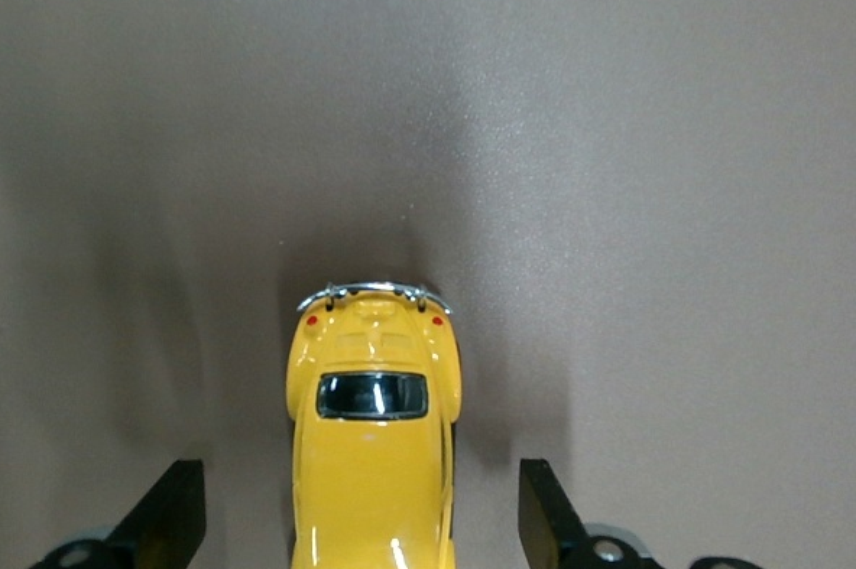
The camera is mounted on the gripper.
sideways move needed to align with the yellow beetle car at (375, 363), in cm? Use signs: + is right.
+0.5

Based on the hand-eye camera, up or down to aim at the yellow beetle car?
up

